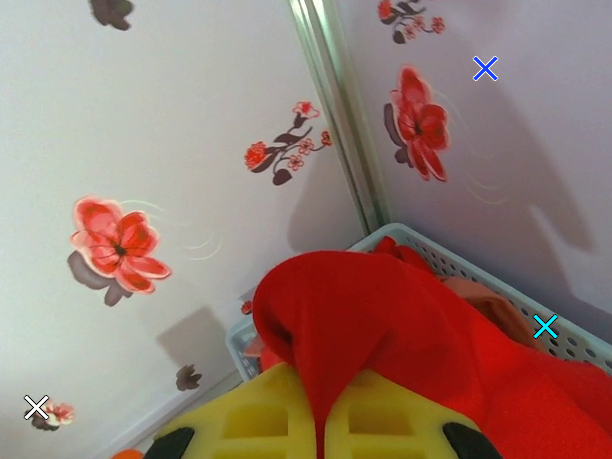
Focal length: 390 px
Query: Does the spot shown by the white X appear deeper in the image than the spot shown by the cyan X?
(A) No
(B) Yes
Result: (B) Yes
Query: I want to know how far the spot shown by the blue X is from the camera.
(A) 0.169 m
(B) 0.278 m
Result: (B) 0.278 m
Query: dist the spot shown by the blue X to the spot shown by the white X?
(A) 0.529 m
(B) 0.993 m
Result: (A) 0.529 m
